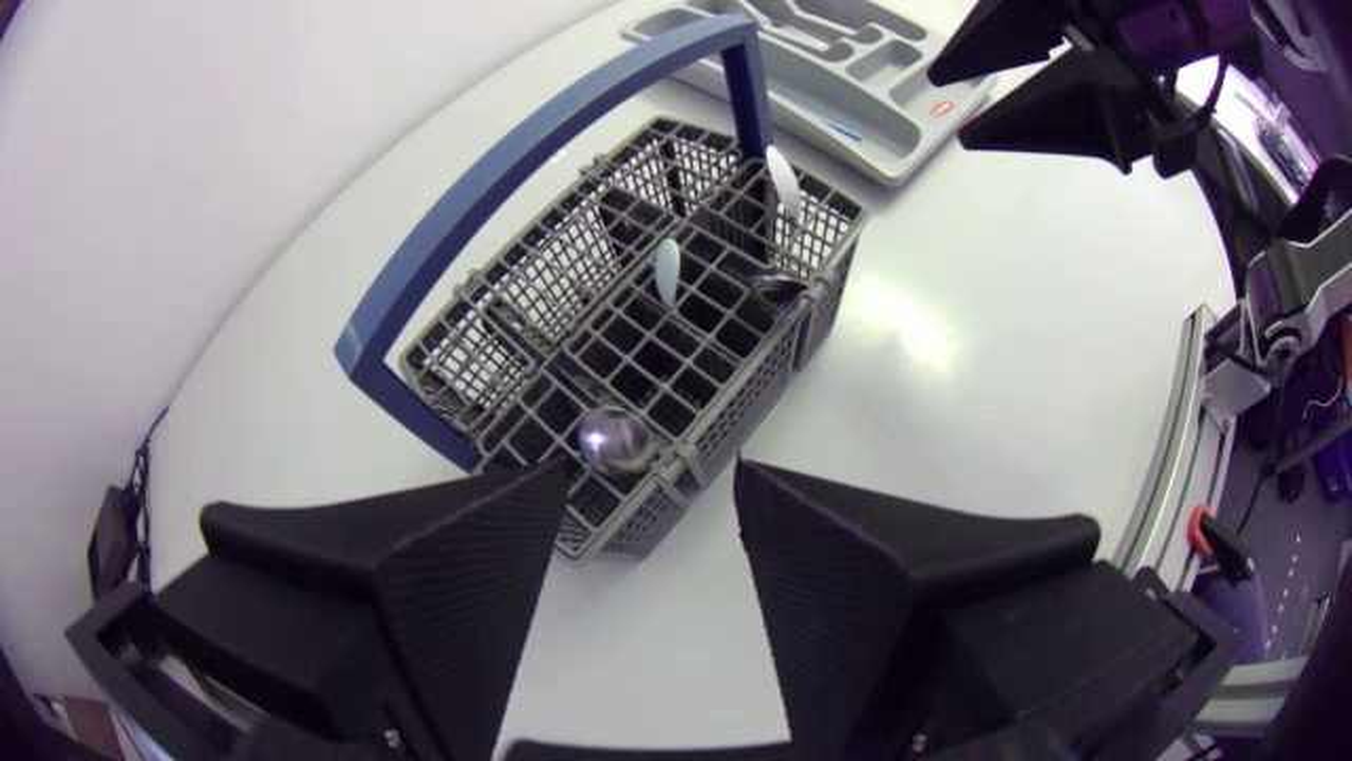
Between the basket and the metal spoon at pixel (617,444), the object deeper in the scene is the basket.
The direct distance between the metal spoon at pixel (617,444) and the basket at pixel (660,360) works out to 5.6 cm.
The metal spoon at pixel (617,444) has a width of 2.6 cm.
